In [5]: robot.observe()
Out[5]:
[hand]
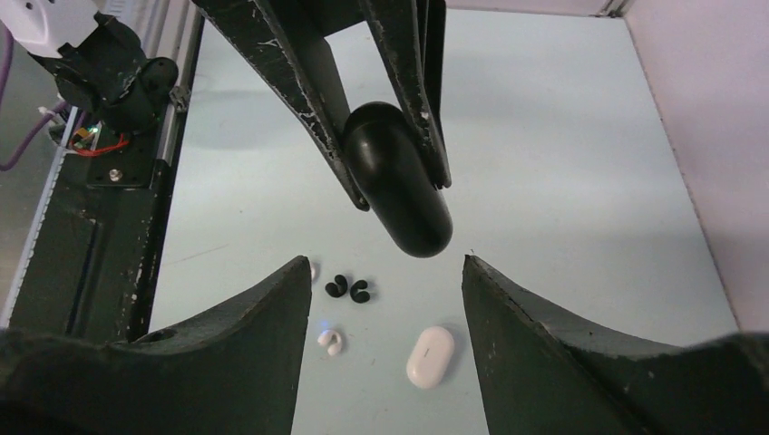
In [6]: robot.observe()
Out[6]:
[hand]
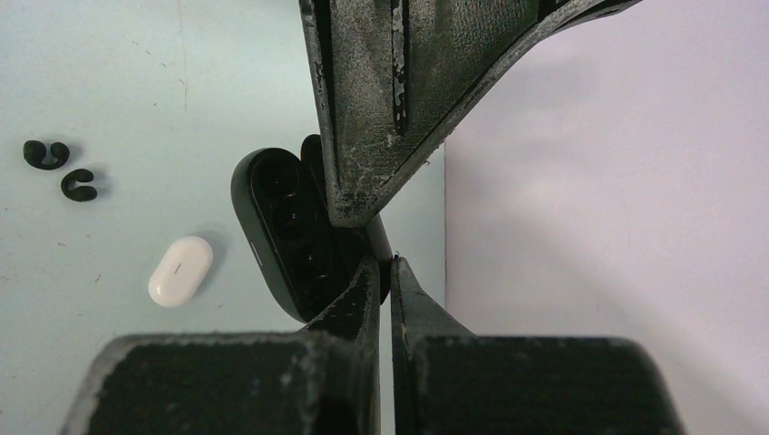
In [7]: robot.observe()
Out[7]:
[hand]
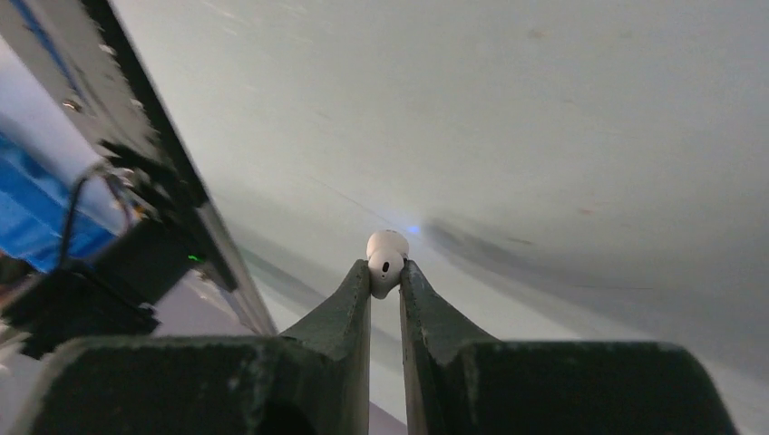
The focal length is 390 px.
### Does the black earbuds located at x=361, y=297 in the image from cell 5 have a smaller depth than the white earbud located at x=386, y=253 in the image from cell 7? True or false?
False.

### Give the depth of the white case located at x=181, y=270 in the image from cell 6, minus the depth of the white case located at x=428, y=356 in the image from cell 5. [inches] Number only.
-2.7

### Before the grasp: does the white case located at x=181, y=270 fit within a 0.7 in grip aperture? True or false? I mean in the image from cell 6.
False.

